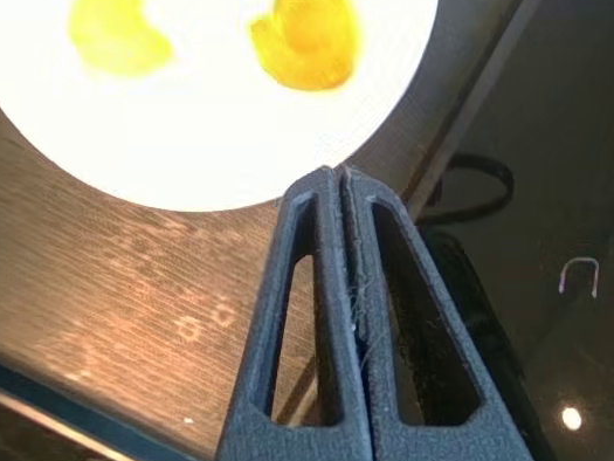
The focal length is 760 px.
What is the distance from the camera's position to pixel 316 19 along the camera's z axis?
8.46 inches

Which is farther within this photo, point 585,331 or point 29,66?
point 585,331

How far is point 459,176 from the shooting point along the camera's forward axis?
236 millimetres

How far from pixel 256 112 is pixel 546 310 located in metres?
0.113

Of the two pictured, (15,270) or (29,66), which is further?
(15,270)

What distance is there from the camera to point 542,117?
0.756ft

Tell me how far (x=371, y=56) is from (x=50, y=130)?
9.3cm

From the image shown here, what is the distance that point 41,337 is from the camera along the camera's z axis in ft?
0.827

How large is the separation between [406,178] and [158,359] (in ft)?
0.331

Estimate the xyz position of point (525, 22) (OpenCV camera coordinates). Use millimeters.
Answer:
(63, -60, 220)

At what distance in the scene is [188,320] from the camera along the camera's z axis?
9.73 inches

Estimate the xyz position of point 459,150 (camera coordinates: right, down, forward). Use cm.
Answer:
(4.7, -2.5, 23.4)

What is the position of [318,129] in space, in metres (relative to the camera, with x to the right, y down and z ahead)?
(0.003, -0.029, 0.220)

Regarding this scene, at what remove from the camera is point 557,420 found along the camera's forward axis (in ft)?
0.843

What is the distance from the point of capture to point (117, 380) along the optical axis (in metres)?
0.254

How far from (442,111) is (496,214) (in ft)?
0.124

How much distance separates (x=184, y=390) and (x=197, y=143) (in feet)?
0.281

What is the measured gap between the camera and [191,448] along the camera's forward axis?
256 mm

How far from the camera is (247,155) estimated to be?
219 millimetres
